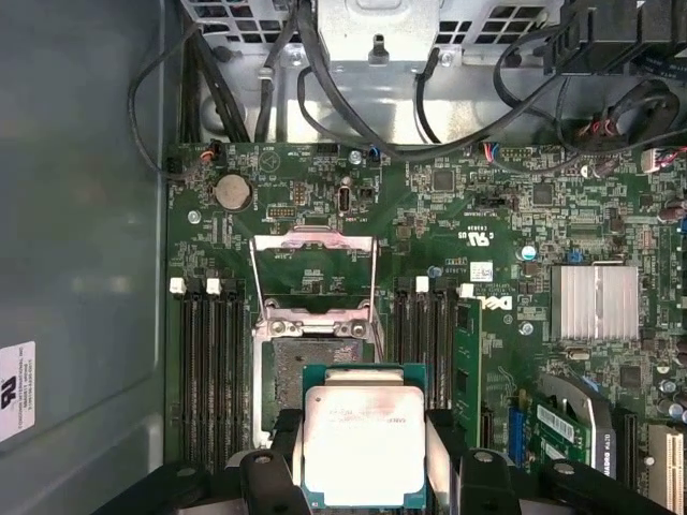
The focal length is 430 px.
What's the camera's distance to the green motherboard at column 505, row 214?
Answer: Looks like 24.8 cm.
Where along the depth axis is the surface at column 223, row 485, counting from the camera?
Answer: That's 10.5 cm.
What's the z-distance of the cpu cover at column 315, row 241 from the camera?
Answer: Depth: 24.7 cm.
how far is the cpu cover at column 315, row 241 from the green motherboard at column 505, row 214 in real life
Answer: I'd say 11.2 cm.
